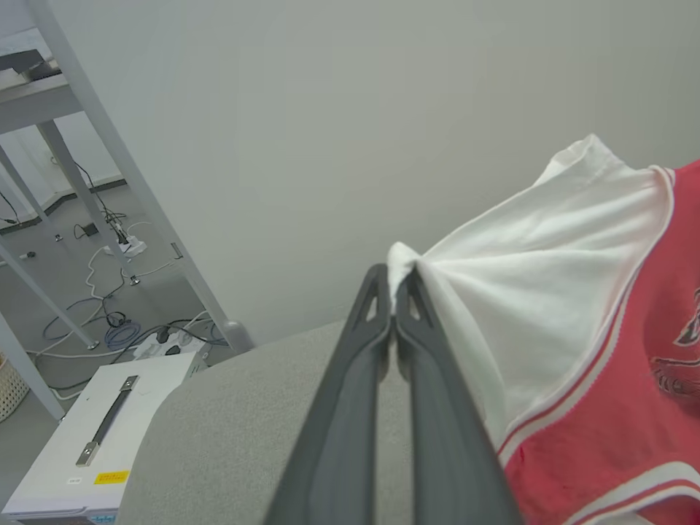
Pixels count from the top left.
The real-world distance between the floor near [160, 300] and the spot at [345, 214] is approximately 106.7 cm.
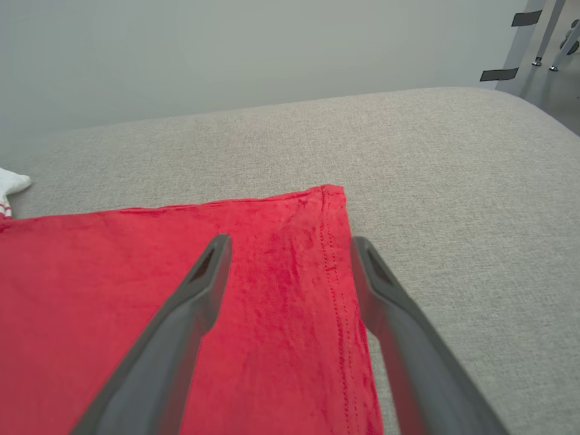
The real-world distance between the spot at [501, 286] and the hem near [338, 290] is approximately 9.9 cm.
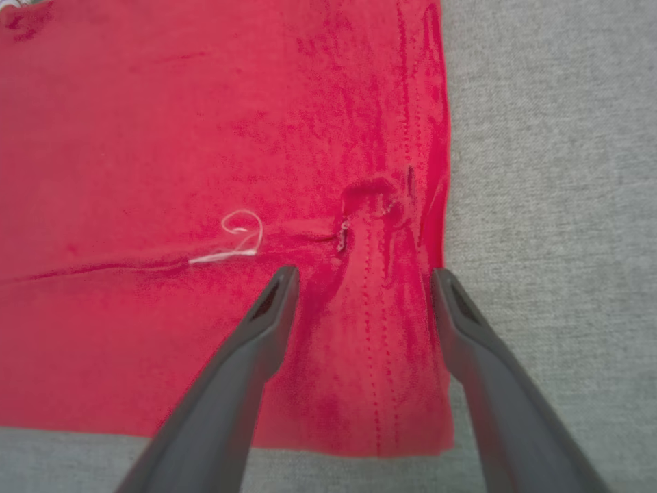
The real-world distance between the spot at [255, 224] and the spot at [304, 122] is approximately 4.6 cm.
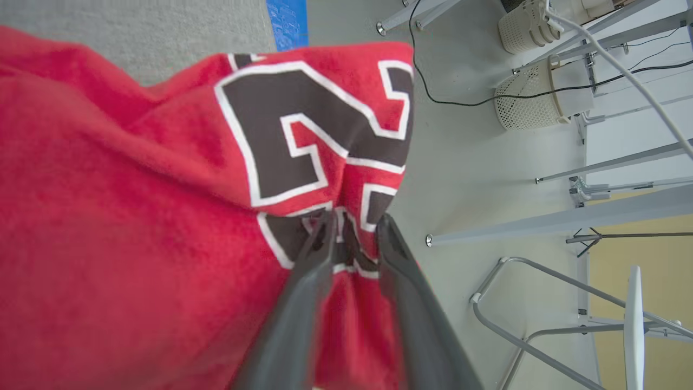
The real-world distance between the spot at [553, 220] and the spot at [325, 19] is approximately 76.8 cm.
